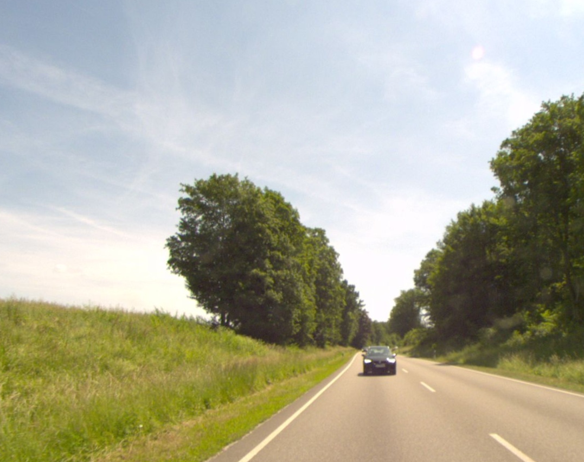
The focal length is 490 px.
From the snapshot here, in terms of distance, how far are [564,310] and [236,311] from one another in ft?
100

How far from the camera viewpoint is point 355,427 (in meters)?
9.37

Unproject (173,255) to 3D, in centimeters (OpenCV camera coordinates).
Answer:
(-940, 233, 4404)

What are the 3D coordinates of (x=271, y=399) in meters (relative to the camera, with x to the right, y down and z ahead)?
(-0.61, 5.18, 15.04)

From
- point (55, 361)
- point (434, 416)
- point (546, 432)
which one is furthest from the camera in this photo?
point (55, 361)

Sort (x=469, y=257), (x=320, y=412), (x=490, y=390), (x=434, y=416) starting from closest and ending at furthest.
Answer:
(x=434, y=416)
(x=320, y=412)
(x=490, y=390)
(x=469, y=257)

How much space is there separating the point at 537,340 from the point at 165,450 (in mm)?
34525

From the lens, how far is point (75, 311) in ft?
82.7

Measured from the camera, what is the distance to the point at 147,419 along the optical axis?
379 inches

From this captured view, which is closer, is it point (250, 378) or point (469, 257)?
point (250, 378)

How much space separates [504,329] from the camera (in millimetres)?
49734

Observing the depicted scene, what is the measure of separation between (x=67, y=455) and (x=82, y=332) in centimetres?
1297

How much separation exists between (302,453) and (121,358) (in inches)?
454

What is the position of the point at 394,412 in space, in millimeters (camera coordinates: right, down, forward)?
(2496, 4312, 11202)

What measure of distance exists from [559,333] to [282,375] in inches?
947

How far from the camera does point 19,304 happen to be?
69.4 feet

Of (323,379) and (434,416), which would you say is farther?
(323,379)

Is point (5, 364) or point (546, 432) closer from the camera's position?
point (546, 432)

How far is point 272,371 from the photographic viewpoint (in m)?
21.1

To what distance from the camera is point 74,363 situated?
15.2 meters

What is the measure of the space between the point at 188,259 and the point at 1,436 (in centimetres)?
3798

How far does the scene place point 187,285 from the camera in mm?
43480

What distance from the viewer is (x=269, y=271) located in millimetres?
42391
